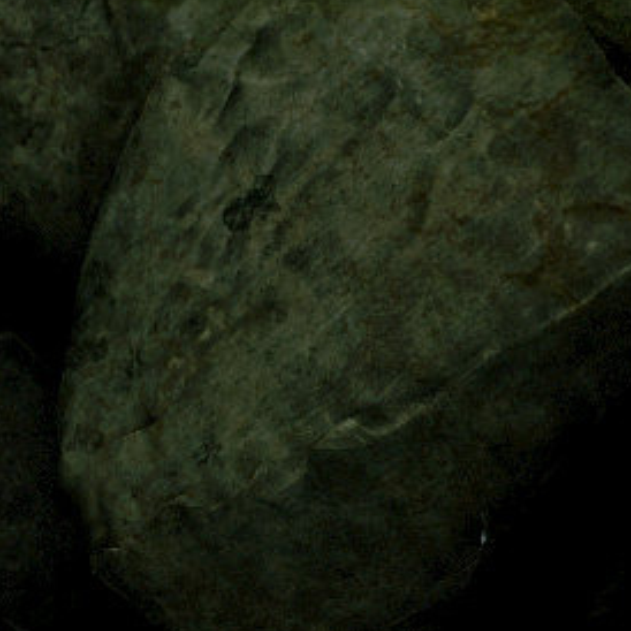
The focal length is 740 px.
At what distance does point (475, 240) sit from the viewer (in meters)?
1.35

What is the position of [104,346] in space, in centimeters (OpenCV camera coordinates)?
(-52, 8, 178)

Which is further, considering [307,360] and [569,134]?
[307,360]

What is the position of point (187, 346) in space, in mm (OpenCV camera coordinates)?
(-293, 72, 1659)

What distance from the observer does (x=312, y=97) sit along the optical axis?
5.11 feet

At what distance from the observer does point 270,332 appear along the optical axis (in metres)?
1.54

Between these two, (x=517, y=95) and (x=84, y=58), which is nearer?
(x=517, y=95)

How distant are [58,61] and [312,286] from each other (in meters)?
0.93

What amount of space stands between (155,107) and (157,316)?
492 millimetres

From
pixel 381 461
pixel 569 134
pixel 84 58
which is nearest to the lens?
pixel 569 134

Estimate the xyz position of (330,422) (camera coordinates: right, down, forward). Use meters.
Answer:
(0.03, 0.21, 1.44)

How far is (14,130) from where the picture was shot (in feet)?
6.25

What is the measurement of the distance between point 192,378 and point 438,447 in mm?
577

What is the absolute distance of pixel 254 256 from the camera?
5.21 ft

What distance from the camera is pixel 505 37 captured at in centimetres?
142

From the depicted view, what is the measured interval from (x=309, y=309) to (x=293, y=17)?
642 mm

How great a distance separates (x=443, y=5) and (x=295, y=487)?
3.28 ft

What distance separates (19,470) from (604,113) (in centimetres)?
163

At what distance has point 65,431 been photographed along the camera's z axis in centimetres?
181

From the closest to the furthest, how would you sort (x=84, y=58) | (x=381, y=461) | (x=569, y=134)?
(x=569, y=134)
(x=381, y=461)
(x=84, y=58)

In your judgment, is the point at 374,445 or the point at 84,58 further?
the point at 84,58

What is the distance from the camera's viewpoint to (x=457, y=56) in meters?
1.44

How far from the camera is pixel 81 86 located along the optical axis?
184cm
